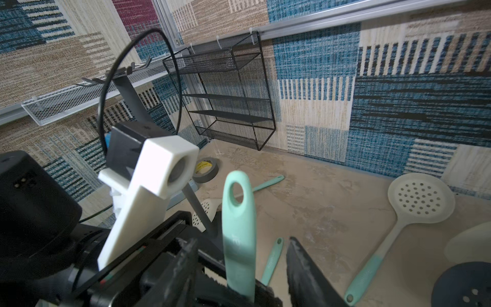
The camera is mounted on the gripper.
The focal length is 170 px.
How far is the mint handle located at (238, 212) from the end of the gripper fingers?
Close to 0.8 in.
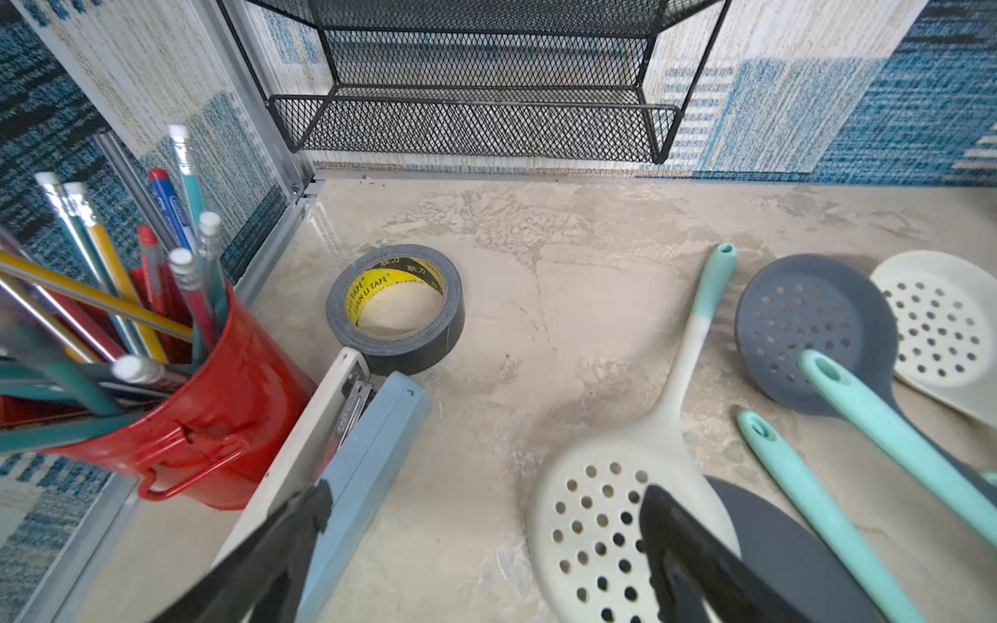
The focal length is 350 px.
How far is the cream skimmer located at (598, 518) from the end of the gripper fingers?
Close to 4.4 in.
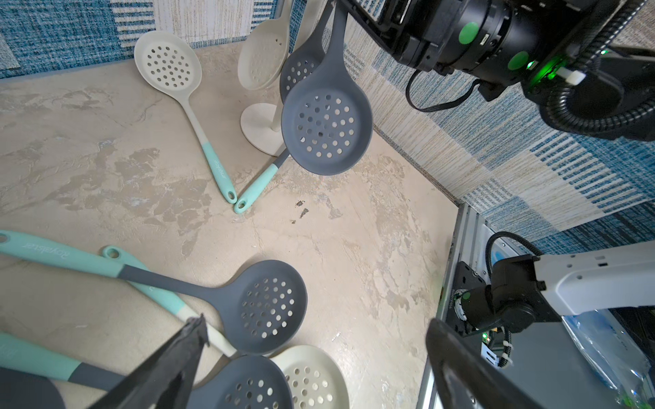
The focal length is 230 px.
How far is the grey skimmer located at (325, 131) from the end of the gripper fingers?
Close to 8.3 in.
